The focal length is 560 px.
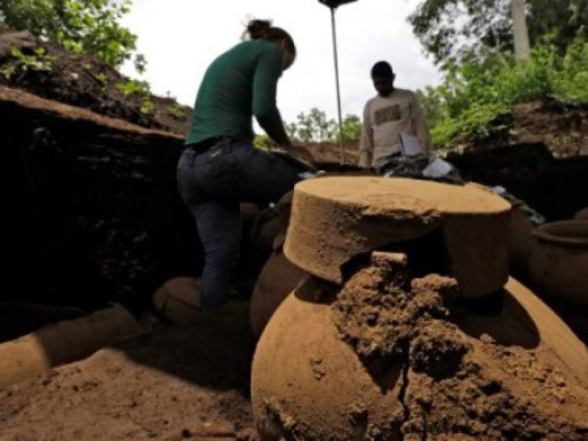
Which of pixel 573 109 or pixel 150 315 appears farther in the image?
pixel 573 109

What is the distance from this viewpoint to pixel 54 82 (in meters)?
5.15

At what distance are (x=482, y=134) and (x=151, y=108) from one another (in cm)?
631

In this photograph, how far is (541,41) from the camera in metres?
18.3

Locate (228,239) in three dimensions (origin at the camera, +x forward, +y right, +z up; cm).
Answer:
(311, -37, -11)

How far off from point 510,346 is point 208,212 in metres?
2.00

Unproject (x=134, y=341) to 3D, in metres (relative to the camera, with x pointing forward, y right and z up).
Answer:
(2.93, -0.84, -0.64)

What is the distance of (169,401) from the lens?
7.71 feet

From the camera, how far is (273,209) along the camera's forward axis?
3980 mm

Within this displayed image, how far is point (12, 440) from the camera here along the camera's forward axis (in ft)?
6.66

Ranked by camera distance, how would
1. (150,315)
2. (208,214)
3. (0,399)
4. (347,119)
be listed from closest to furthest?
(0,399)
(208,214)
(150,315)
(347,119)

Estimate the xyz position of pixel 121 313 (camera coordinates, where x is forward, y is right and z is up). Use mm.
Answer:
(3299, -1024, -555)

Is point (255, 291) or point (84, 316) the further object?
point (84, 316)

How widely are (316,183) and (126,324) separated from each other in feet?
6.41

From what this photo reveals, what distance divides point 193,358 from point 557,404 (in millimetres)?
1795

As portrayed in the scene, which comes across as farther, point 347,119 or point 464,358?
point 347,119

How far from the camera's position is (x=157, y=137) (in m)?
4.17

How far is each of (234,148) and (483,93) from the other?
32.0 feet

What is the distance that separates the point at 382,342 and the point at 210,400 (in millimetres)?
1212

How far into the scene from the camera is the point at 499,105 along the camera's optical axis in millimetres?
10375

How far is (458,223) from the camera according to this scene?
143 centimetres

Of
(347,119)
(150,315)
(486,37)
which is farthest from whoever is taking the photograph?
(486,37)

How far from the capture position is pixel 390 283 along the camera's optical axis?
1429 millimetres
